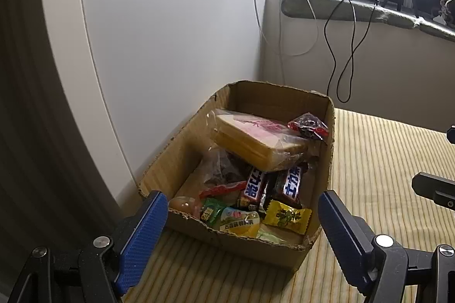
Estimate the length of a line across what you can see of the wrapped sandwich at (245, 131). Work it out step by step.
Physical span ~ 12.2 cm
Edges: (212, 111), (298, 163)
Span in the image = sqrt((298 - 212)**2 + (163 - 111)**2) = 100 px
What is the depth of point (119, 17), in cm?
18.0
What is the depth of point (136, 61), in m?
0.220
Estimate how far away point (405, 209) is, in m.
0.247
